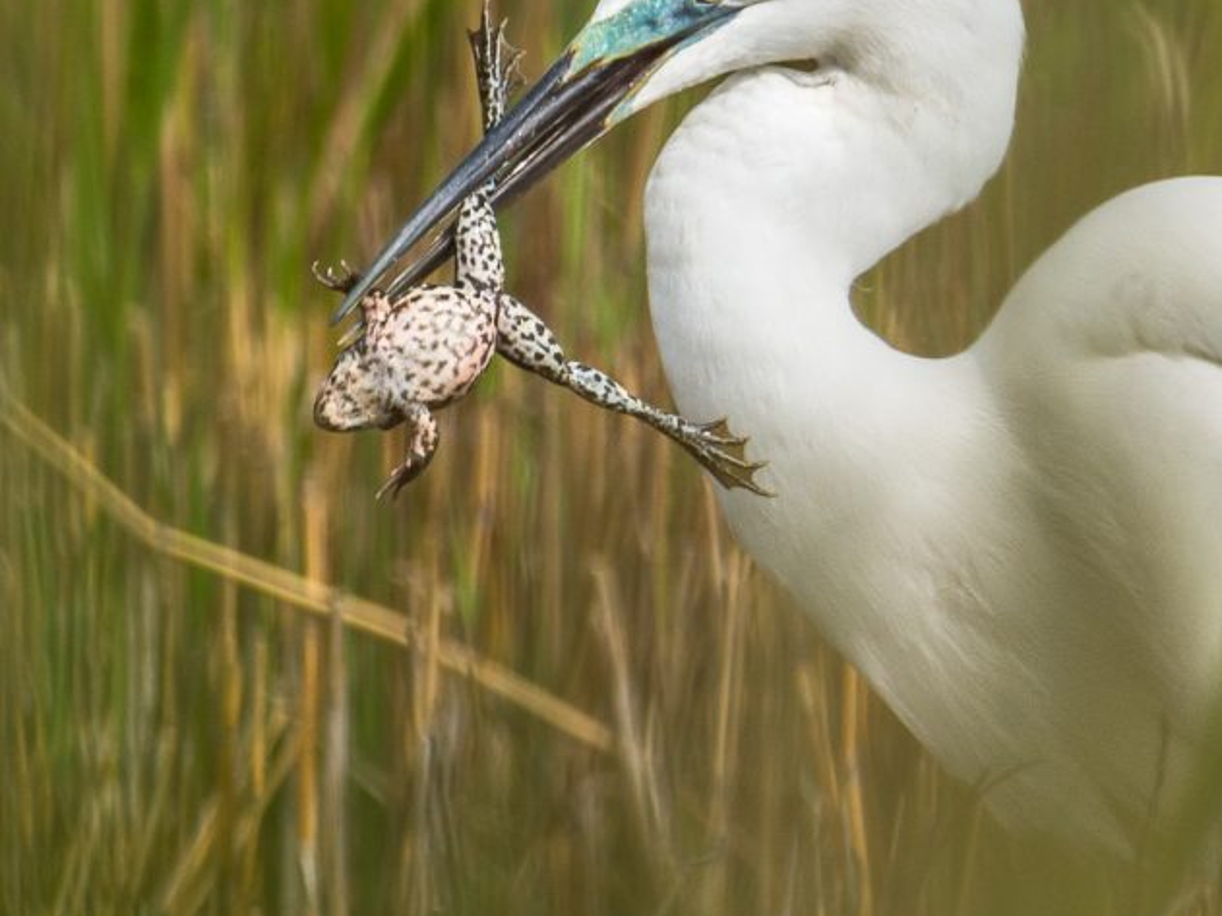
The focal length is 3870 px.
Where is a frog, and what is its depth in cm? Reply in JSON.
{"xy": [477, 330], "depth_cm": 109.3}
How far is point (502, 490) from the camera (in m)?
1.561
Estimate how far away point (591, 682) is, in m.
1.597
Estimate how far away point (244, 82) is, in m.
1.511
